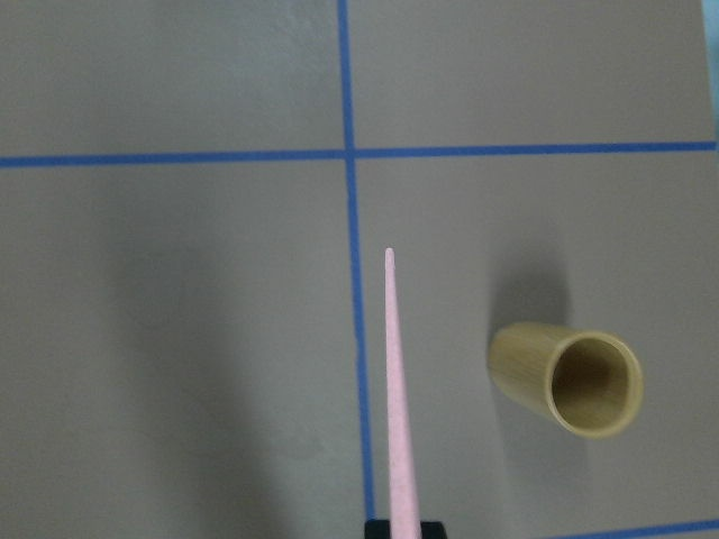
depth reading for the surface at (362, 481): 19.9 in.
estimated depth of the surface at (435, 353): 20.5 in.
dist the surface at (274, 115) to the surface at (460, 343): 11.6 in.
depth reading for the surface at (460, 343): 20.6 in.
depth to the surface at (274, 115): 20.3 in.
